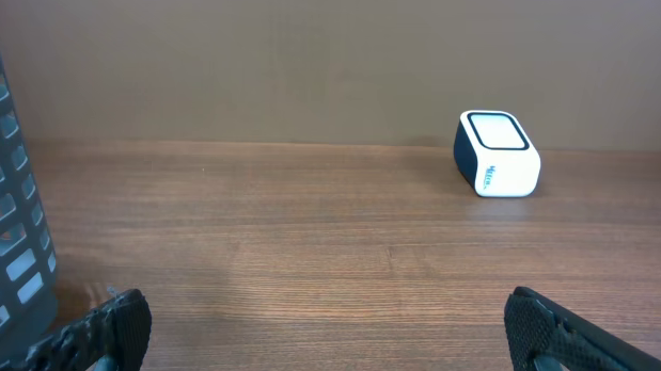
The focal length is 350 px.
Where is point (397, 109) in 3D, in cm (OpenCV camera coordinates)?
(11.6, -13.2, 59.9)

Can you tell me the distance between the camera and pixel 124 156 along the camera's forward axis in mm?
553

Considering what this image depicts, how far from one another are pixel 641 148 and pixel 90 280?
89.2 cm

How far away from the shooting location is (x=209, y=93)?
576mm

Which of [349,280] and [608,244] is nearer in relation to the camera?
[349,280]

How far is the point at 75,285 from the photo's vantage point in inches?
12.64

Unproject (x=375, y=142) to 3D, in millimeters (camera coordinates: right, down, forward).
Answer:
(81, -78, 629)

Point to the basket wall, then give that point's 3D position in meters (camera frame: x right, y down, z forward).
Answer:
[9, 215], at (-0.206, 0.020, 0.220)

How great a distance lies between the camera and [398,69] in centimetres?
56.5

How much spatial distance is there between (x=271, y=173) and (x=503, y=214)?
1.071 ft

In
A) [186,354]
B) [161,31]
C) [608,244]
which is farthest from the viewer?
[161,31]

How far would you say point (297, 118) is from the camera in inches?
23.74

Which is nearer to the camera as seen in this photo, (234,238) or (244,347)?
(244,347)

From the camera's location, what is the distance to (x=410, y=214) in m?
0.44

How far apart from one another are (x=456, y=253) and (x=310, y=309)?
176mm

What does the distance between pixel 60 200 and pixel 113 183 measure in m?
0.06

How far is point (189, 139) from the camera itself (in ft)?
2.02

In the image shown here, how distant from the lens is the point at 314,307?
0.31m
